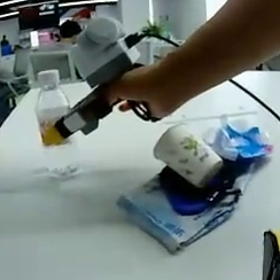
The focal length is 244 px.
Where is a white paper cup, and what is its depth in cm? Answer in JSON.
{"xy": [188, 155], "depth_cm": 31.5}
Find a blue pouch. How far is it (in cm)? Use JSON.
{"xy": [180, 207], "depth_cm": 30.4}
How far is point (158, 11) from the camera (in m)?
6.135
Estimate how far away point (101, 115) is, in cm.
31.7
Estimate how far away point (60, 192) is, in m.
0.370
